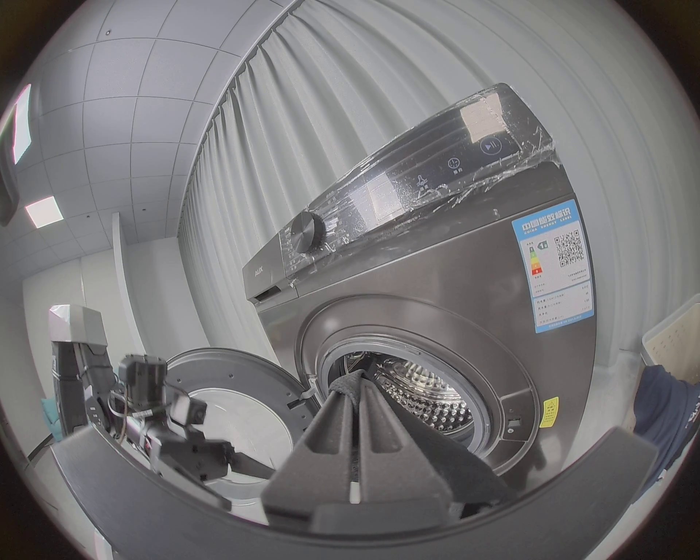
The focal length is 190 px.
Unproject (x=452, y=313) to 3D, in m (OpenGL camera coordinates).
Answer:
(0.110, -0.037, -0.189)

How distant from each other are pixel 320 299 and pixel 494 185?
0.265 m

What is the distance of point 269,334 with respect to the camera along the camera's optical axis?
0.448 metres

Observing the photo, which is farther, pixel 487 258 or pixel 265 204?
pixel 265 204

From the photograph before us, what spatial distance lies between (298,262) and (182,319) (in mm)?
4235

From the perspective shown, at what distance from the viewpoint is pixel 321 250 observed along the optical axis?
25.8 centimetres

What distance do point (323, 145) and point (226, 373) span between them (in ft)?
3.266

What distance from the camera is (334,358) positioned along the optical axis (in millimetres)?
324

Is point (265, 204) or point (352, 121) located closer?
point (352, 121)

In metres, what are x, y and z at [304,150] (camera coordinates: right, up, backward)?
(-0.243, 0.683, -0.871)

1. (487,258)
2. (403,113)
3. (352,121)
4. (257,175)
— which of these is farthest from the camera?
(257,175)

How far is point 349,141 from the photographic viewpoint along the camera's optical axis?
761 millimetres

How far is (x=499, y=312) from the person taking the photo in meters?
0.158

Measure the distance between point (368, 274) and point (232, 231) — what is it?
5.477ft

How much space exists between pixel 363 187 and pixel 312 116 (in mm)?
986

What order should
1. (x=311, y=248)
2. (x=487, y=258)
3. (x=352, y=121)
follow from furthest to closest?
(x=352, y=121) > (x=311, y=248) > (x=487, y=258)

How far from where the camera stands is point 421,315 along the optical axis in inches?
8.50

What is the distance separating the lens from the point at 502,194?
13.0 centimetres

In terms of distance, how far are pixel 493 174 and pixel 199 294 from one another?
151.39 inches

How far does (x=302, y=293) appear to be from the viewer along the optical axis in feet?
1.042

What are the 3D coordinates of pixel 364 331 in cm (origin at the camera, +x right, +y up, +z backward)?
(2.0, -7.8, -28.0)

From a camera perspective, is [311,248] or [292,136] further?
[292,136]

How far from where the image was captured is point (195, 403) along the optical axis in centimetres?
29.5
